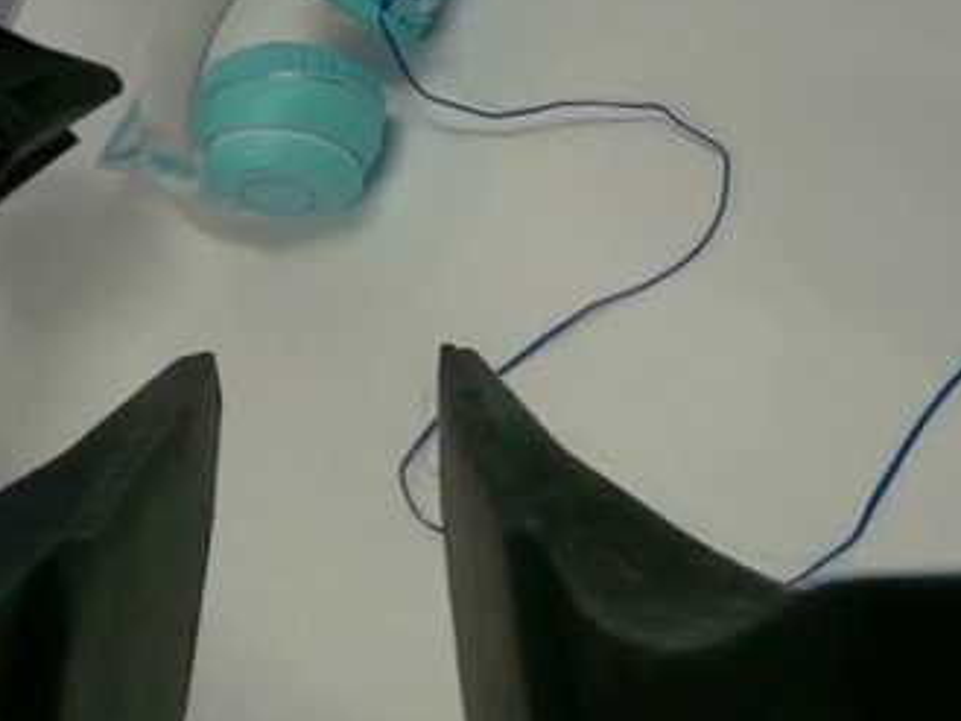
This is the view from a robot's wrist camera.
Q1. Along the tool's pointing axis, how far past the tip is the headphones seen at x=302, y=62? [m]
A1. 0.266 m

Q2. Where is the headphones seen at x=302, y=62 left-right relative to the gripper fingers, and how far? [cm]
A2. left 2.0 cm

